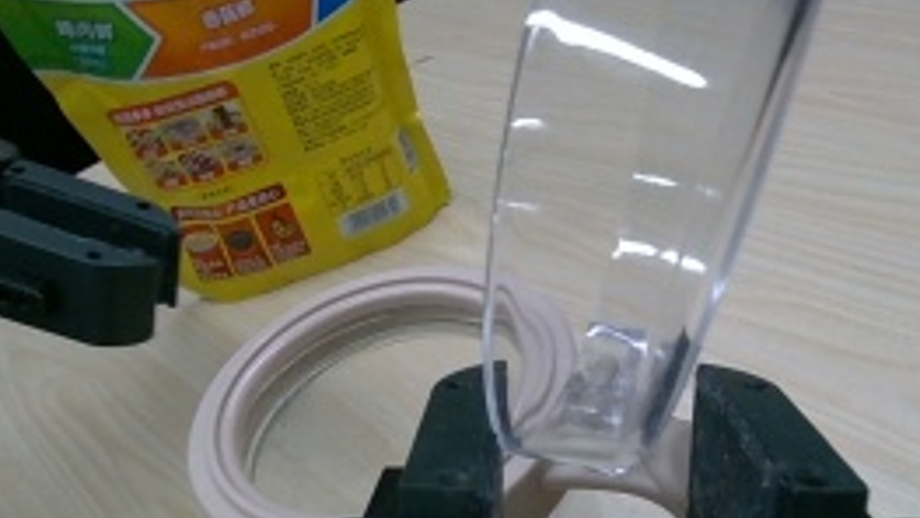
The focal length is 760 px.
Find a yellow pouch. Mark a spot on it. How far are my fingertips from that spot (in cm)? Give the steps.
Where the fingertips would meet: pixel (594, 422), depth ≈ 11.2 cm
Yellow pouch: pixel (218, 64), depth ≈ 28.5 cm
Forward = object depth − fingertip depth = 28.5 − 11.2 = 17.3 cm
Right of the fingertips ≈ -12.8 cm
Down from the fingertips ≈ -12.4 cm
Straight-line distance = √(forward² + right² + down²) = √(17.3² + (-12.8)² + (-12.4)²) = 24.8 cm
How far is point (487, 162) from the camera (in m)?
0.404
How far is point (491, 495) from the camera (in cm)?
7.6
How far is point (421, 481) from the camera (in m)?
0.074
